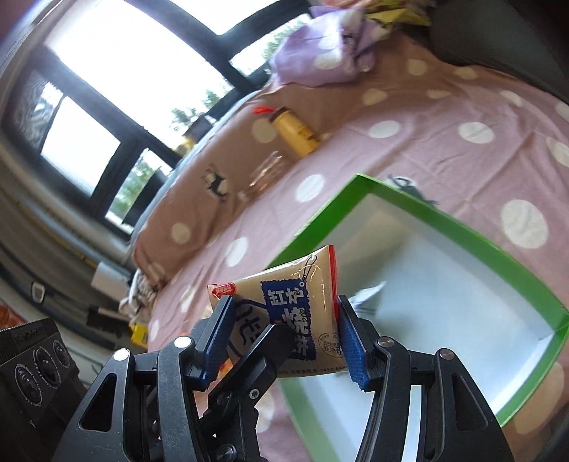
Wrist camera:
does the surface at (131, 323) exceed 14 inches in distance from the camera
yes
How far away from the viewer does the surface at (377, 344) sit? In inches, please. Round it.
The surface at (377, 344) appears at a camera distance of 3 inches.
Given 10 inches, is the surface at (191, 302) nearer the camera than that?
no
